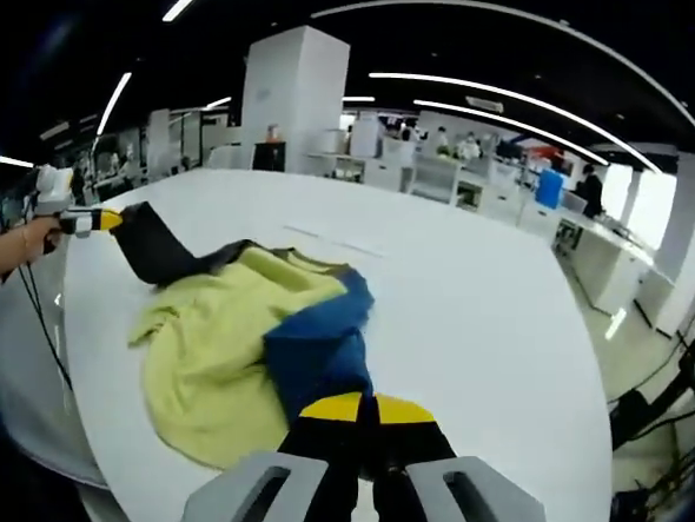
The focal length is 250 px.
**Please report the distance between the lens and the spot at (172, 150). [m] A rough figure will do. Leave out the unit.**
4.18

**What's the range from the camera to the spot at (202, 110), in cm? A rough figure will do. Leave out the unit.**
428

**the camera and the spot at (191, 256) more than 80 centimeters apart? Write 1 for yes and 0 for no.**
0

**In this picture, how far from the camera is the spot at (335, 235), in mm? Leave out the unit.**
572

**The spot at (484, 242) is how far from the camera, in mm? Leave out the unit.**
624

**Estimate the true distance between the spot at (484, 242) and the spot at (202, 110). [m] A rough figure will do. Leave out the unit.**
6.30

